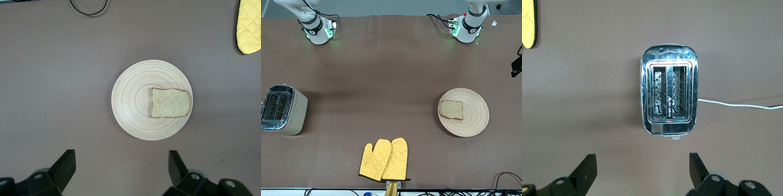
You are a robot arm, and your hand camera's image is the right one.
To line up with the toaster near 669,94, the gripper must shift right.
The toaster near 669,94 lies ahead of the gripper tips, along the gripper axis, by 26.5 cm.
